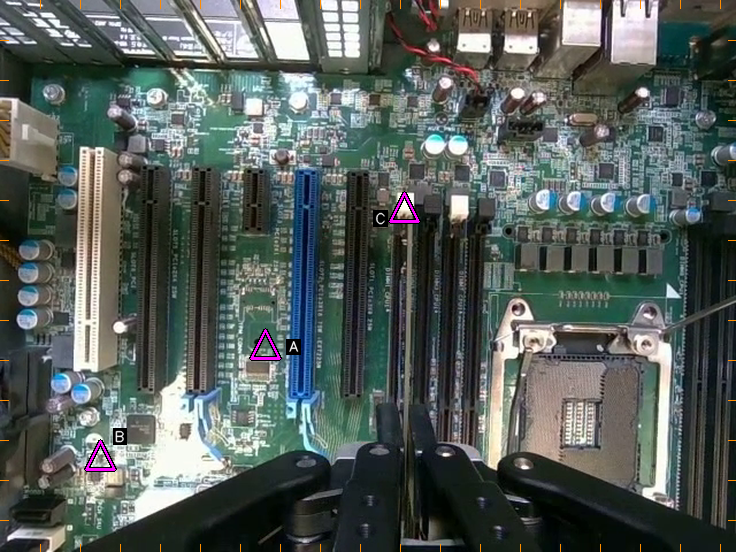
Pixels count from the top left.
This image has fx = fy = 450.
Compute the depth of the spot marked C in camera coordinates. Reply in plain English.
Close to 16.9 cm.

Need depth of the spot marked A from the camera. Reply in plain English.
About 18.7 cm from the camera.

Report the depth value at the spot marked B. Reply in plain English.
The camera is 18.6 cm from the spot marked B.

